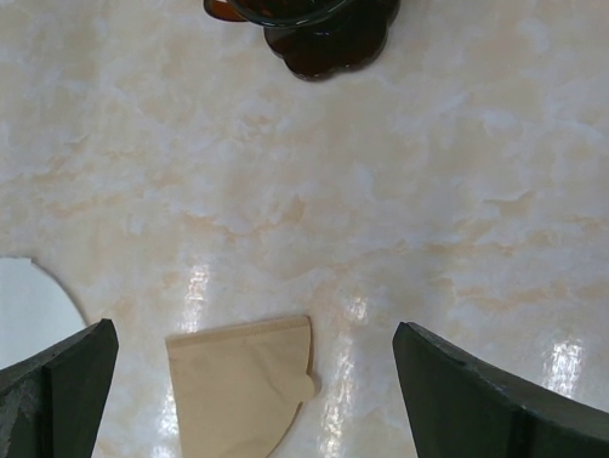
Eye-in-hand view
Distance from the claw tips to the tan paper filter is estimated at 20 centimeters.
